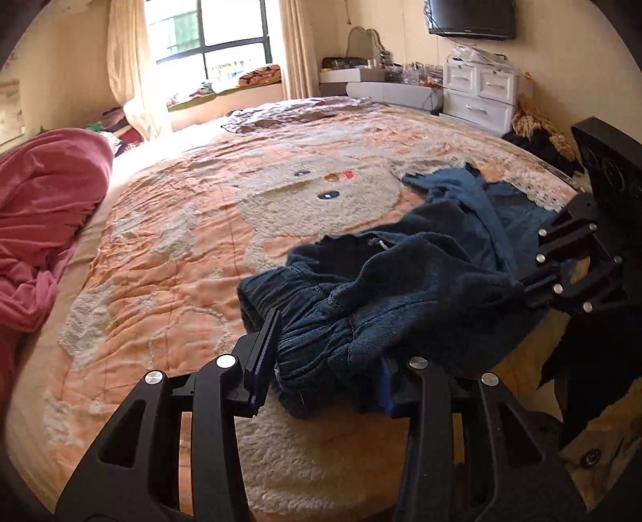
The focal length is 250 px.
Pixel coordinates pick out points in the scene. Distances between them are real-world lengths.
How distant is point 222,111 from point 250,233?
276.5cm

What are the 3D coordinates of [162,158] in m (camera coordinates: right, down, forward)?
(-0.624, -0.384, 0.775)

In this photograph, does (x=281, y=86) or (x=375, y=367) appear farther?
(x=281, y=86)

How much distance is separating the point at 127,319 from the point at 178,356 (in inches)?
4.08

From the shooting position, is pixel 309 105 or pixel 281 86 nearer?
pixel 309 105

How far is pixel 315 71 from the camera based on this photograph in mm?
2349

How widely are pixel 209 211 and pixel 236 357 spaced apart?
0.336m

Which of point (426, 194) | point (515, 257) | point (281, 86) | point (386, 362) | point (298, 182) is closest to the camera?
point (386, 362)

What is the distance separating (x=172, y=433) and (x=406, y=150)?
59.0 centimetres

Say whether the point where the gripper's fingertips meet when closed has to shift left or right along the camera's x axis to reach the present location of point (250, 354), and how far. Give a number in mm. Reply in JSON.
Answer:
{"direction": "left", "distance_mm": 25}

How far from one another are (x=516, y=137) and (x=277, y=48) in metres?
2.697

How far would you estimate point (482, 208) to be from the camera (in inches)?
10.11

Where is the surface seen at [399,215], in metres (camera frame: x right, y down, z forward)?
(0.100, -0.052, 0.301)

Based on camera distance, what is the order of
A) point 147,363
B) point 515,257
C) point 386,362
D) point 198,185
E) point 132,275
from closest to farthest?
point 386,362
point 147,363
point 515,257
point 132,275
point 198,185

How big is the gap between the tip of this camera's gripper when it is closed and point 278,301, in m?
0.029

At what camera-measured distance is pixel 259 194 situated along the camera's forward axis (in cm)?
38.4

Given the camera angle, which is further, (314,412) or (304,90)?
(304,90)

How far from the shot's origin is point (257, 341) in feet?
0.296

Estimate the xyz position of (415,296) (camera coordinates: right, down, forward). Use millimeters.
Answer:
(42, 18, 104)

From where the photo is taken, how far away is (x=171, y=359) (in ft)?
0.535

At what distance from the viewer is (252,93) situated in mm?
2342

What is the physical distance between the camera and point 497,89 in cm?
89.1

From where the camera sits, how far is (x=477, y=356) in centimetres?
12.1

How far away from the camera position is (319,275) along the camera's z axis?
0.154 meters

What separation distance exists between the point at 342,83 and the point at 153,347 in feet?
9.283

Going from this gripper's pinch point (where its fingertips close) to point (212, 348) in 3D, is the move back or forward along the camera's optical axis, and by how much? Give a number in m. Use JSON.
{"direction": "forward", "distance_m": 0.040}

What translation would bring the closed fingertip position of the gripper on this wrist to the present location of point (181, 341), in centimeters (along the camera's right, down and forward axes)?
(-11.8, 3.7, 4.7)
